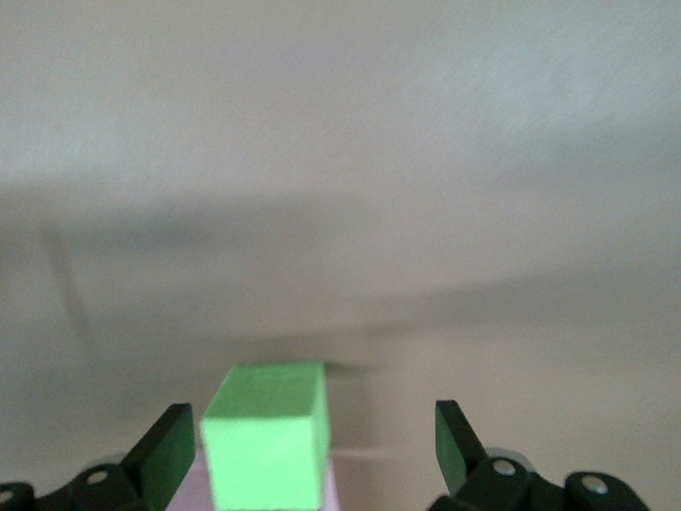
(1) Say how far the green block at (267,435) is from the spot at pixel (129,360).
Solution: roughly 125 mm
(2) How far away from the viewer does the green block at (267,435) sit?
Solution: The depth is 214 mm.
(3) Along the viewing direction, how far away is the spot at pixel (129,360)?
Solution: It's 277 mm away.
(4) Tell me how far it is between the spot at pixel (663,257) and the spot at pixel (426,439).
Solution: Roughly 188 mm in a straight line.
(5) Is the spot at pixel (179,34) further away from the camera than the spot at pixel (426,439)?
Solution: no
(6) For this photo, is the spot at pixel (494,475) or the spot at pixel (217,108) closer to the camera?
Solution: It's the spot at pixel (494,475).
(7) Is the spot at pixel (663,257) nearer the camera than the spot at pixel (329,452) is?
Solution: yes
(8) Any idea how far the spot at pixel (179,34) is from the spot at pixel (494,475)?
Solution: Approximately 252 mm.
